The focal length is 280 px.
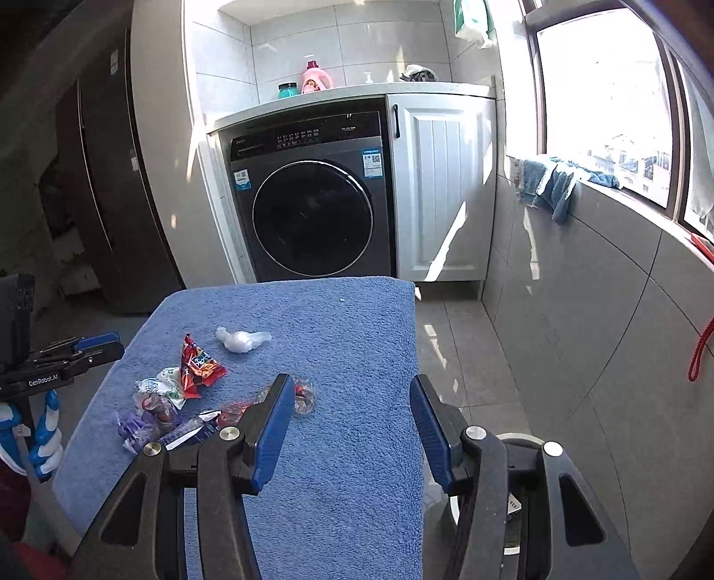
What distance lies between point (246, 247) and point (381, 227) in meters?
0.602

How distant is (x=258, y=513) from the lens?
21.5cm

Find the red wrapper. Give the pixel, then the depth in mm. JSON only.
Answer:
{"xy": [201, 366], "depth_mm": 340}

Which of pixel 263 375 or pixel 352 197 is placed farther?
pixel 352 197

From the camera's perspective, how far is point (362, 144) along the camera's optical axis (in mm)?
826

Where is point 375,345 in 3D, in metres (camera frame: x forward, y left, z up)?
(0.397, -0.034, -0.051)

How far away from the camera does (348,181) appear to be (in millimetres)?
896

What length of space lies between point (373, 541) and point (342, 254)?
3.261 ft

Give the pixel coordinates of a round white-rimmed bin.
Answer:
(517, 439)

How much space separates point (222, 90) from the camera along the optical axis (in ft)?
2.780

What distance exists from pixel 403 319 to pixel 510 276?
670mm

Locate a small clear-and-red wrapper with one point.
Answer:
(305, 397)

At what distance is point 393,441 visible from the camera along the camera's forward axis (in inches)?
10.83

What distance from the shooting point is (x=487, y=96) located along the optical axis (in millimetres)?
664

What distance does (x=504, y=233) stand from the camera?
35.02 inches

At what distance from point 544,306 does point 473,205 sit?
1.655 feet

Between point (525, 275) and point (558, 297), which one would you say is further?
point (525, 275)

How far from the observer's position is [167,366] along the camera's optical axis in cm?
40.5

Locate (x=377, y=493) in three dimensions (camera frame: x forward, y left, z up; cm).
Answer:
(22.9, -2.5, -18.1)

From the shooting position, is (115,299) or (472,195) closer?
(472,195)
